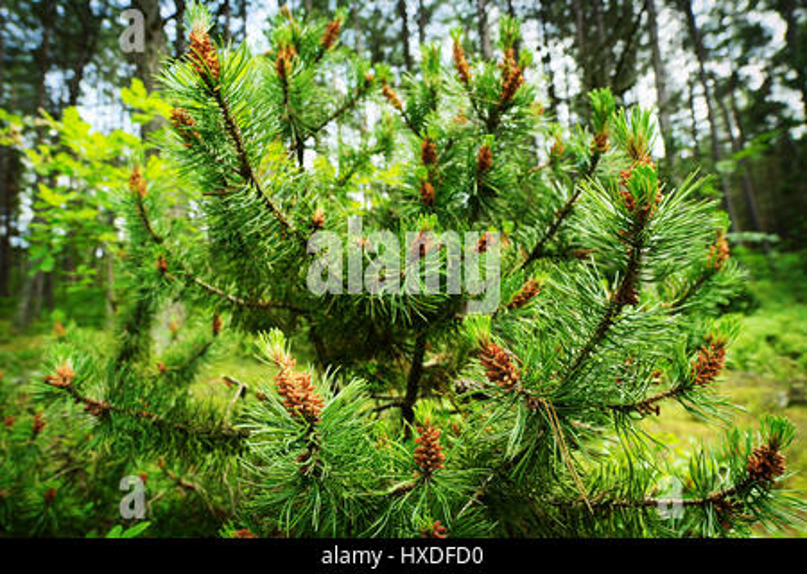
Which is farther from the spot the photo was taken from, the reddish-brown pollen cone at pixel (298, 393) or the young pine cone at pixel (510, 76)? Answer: I'd go with the young pine cone.
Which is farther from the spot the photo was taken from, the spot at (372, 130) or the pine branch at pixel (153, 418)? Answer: I'd go with the spot at (372, 130).
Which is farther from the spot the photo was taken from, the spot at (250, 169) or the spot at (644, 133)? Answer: I'd go with the spot at (250, 169).
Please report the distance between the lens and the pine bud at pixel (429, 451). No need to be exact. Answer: The pine bud at pixel (429, 451) sits about 272 millimeters away.
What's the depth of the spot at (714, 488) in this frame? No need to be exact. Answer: Estimated at 299 millimeters.
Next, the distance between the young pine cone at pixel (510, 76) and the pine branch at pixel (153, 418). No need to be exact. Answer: It comes to 456 millimeters.
